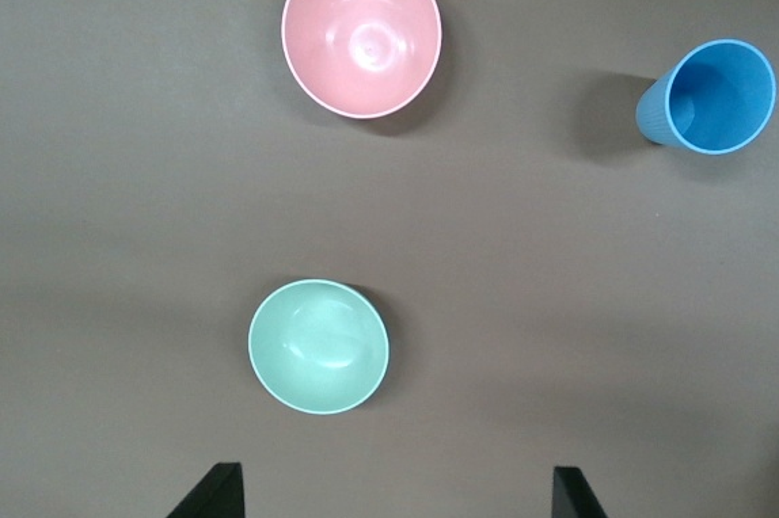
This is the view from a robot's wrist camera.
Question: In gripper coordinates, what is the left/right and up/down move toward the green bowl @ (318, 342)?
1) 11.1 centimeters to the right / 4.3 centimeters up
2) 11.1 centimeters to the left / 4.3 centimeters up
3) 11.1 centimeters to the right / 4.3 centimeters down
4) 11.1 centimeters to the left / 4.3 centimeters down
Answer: 4)

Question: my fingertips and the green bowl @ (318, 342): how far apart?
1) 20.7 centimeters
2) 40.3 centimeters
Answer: 2)

